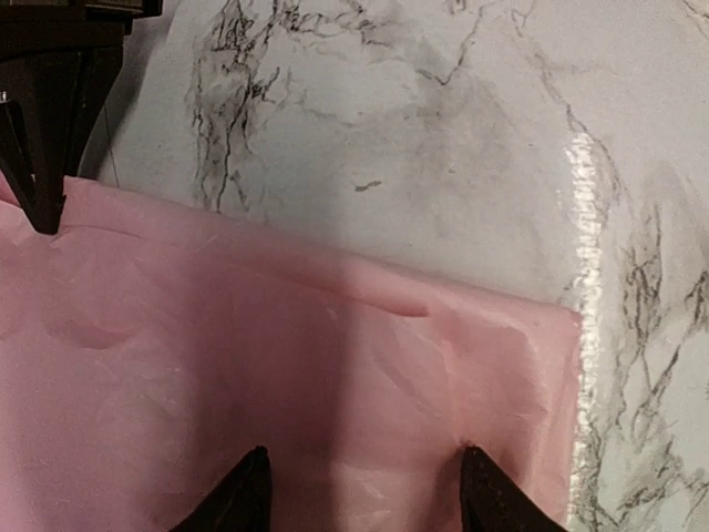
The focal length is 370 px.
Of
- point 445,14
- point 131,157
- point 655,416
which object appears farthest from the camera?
point 131,157

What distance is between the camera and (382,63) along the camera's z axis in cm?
11.1

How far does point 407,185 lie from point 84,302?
134 mm

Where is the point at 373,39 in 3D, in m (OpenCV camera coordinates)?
(0.004, -0.081, 0.113)

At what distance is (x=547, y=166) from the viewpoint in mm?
97

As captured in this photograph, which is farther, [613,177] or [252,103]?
[252,103]

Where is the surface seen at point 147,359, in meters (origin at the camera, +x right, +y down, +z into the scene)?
(-0.078, 0.031, 0.118)

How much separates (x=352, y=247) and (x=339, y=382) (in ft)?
0.13

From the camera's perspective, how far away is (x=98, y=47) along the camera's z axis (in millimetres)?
90

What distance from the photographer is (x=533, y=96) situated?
0.10 meters

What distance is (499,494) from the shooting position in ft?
0.22

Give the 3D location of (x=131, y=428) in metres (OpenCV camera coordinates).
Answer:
(-0.089, 0.059, 0.117)

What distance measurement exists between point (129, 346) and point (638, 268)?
17.4 centimetres

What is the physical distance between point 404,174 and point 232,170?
60 mm

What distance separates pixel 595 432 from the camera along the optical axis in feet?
0.29

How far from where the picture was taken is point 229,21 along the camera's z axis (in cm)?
12.9

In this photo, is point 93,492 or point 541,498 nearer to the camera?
point 541,498

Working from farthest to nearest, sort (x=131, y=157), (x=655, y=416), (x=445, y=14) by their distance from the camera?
(x=131, y=157) > (x=445, y=14) > (x=655, y=416)

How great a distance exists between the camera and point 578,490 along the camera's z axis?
0.09 m

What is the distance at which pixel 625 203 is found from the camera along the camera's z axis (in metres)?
0.09

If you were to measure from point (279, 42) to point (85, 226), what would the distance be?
10.8 centimetres

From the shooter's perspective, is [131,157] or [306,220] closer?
[306,220]

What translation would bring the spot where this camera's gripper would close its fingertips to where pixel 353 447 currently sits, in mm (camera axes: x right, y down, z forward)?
(-3, -4, 6)

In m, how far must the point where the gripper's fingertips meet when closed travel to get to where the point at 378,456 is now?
0.006

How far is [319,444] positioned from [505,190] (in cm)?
9.1

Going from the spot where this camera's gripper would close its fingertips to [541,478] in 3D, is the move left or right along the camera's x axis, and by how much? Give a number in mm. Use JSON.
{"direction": "right", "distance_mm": 51}

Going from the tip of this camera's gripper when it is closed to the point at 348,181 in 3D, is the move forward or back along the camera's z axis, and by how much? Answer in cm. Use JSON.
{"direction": "forward", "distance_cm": 1.8}
